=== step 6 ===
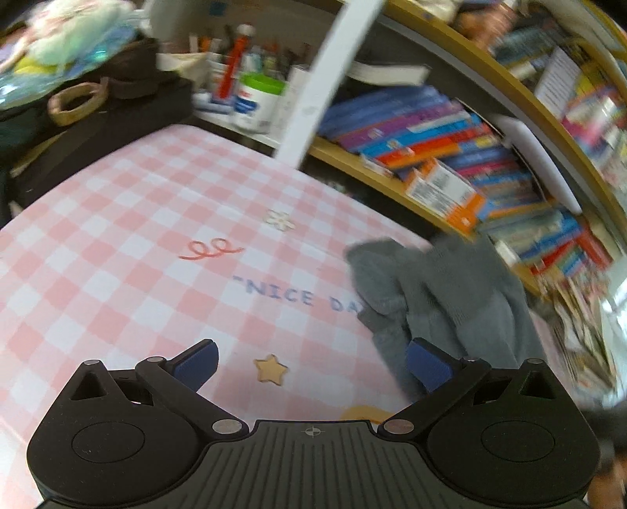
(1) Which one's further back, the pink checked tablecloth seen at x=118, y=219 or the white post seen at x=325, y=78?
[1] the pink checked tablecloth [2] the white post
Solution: [2]
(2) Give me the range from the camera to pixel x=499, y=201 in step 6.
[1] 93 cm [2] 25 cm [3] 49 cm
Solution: [3]
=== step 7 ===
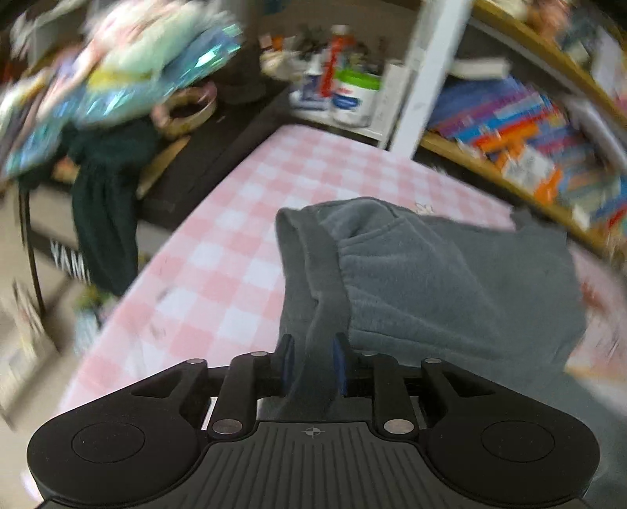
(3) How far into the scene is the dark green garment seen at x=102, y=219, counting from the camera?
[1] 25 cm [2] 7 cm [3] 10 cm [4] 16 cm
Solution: [1]
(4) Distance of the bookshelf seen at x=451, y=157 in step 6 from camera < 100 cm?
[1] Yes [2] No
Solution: [1]
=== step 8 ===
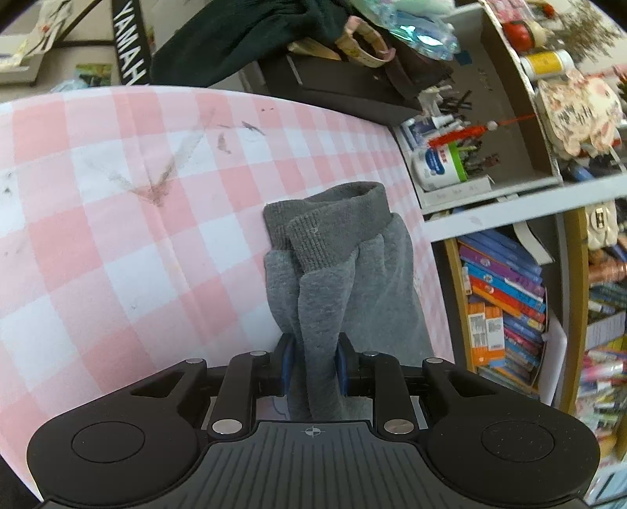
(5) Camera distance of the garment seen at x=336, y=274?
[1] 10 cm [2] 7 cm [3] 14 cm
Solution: [3]
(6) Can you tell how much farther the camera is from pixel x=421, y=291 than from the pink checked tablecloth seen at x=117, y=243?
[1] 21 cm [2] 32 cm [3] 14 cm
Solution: [2]
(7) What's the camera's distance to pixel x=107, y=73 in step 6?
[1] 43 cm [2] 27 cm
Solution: [2]
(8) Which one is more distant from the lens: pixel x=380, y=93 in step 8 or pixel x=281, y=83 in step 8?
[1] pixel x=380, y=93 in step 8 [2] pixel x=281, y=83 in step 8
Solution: [1]
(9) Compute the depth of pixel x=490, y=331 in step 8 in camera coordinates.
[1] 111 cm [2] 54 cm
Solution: [2]
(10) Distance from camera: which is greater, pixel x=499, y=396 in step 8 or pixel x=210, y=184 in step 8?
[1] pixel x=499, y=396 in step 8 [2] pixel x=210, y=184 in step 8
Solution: [2]
